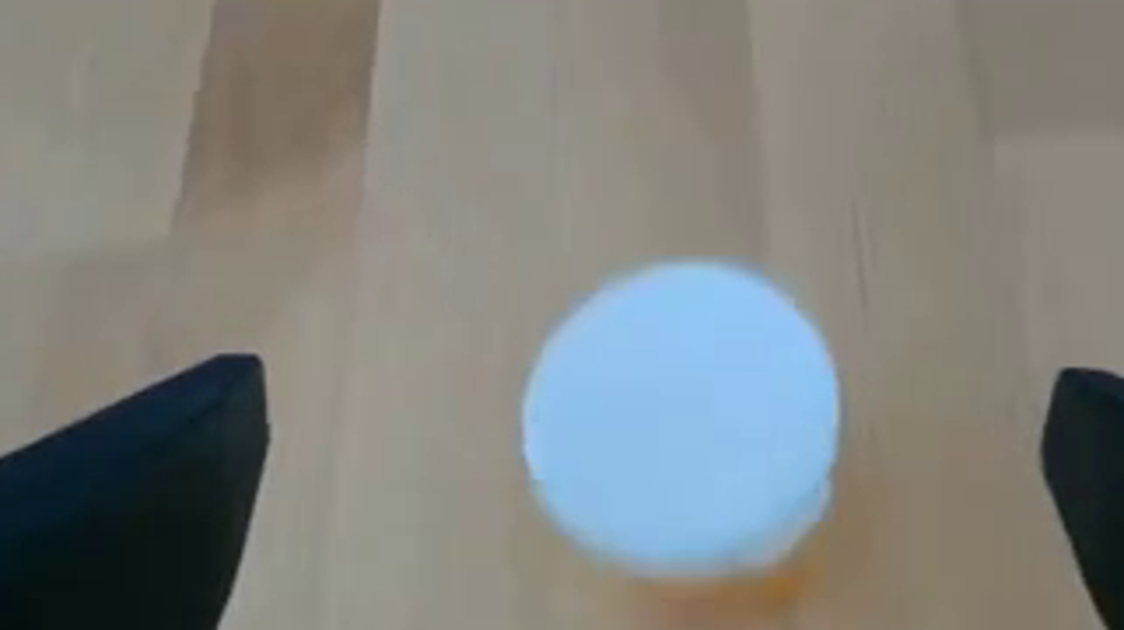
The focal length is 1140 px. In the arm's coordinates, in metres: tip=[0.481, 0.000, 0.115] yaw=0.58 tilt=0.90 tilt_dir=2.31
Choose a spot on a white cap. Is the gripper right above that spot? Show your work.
White cap: pixel (681, 400)
Spot straight below the gripper: (701, 542)
Offset right in the picture ≈ -0.001 m
Offset up in the picture ≈ 0.020 m
Picture right, in the arm's axes = (cos(yaw), sin(yaw)) = (cos(0.58), sin(0.58)) = (0.836, 0.548)
Picture up, in the arm's axes = (-sin(yaw), cos(yaw)) = (-0.548, 0.836)
Move = offset right × picture right + offset up × picture up = -0.001 × (0.836, 0.548) + 0.020 × (-0.548, 0.836) = (-0.012, 0.016) m
New position = tip + move = (0.481, 0.000) + (-0.012, 0.016) = (0.469, 0.016) m
Length of the move = √((-0.012)² + 0.016²) = 0.02000 m
Lined up (within 0.02 m)? 0.02000 ≥ 0.02, so no
